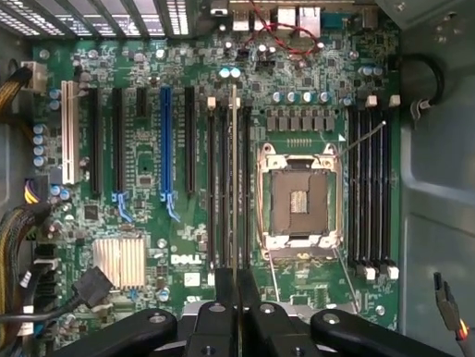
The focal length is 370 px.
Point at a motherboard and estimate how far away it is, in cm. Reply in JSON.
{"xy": [192, 157], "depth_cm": 31.3}
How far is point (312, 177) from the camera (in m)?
0.323
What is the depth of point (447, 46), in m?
0.261
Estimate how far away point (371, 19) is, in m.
0.298
